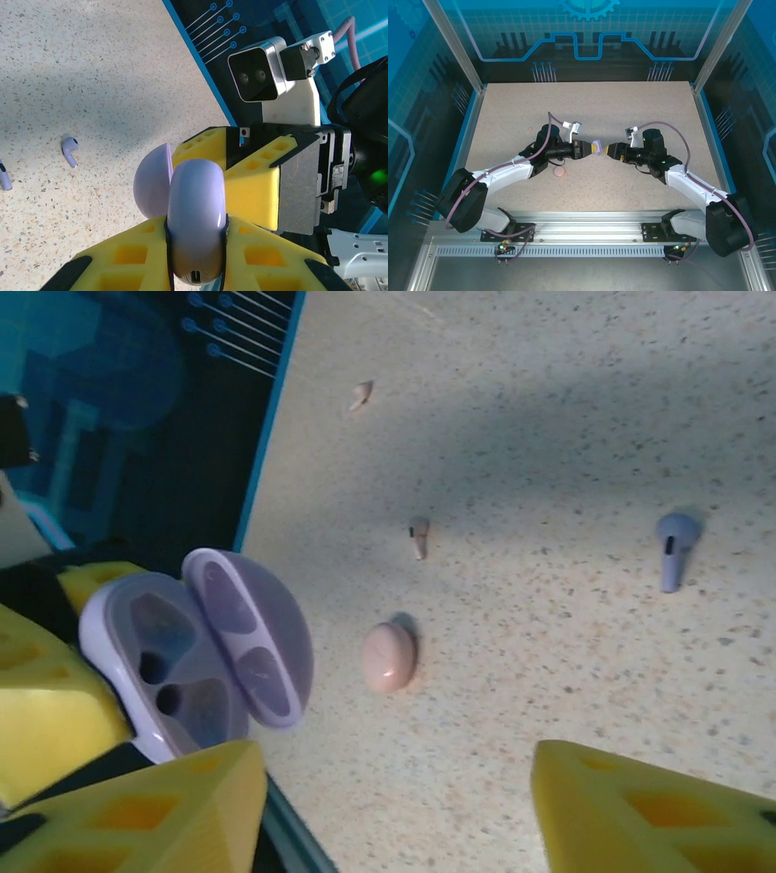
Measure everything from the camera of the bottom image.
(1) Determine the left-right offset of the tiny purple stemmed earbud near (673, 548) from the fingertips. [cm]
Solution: 11 centimeters to the right.
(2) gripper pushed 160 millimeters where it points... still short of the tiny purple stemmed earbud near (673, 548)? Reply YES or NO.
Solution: NO.
